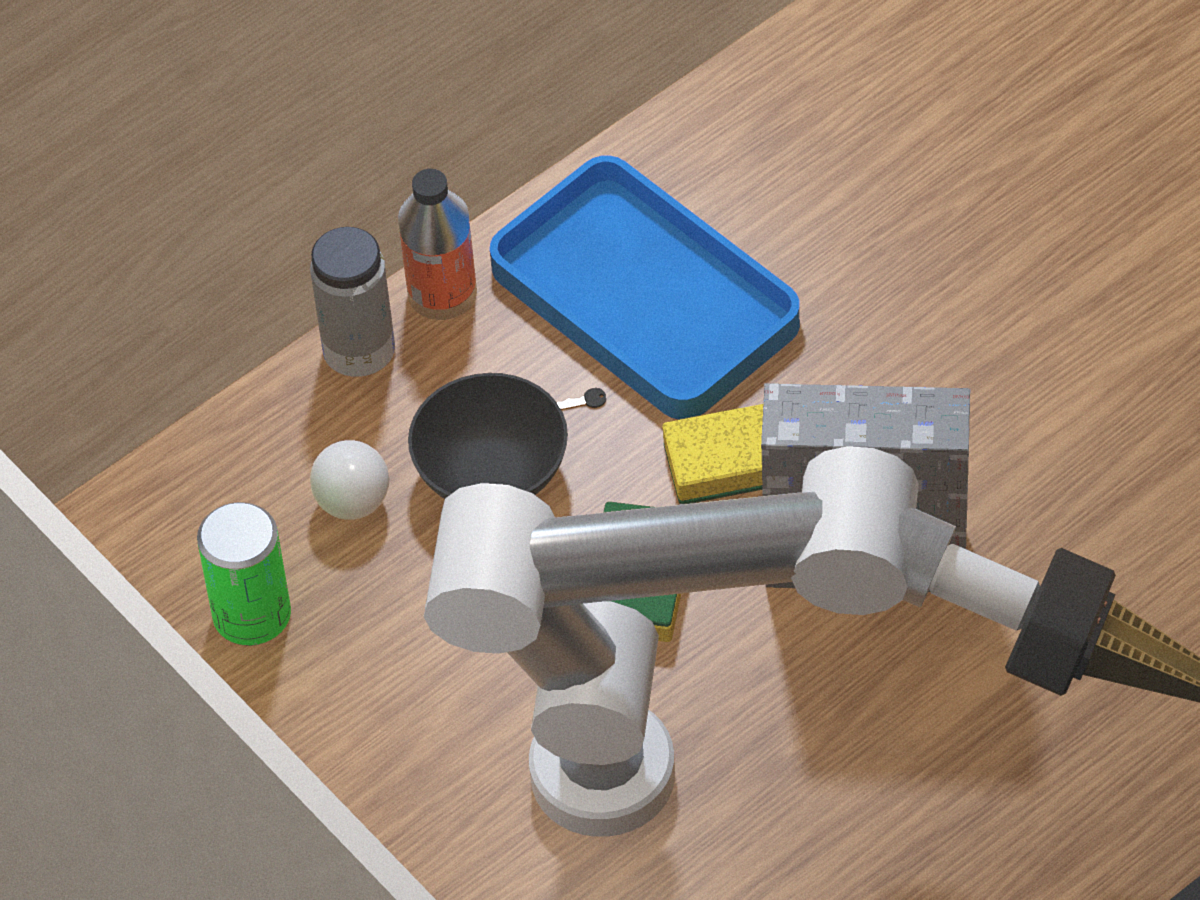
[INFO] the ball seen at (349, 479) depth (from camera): 4.1 m
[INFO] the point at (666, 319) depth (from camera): 4.2 m
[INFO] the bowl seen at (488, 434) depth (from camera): 4.2 m
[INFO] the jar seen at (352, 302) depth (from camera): 4.1 m
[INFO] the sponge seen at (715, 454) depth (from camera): 4.1 m
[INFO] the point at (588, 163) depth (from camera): 4.3 m
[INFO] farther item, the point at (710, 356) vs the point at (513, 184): The point at (513, 184)
